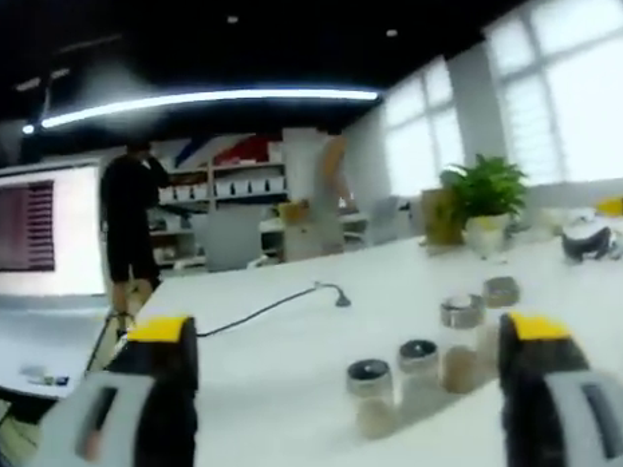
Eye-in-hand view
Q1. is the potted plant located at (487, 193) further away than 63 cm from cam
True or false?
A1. true

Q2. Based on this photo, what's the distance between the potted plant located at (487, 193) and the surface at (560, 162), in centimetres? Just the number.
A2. 169.1

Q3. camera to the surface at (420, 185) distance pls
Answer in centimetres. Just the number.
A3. 369.3

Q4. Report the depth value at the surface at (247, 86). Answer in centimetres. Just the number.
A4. 342.9

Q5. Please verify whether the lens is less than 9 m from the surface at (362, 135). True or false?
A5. true

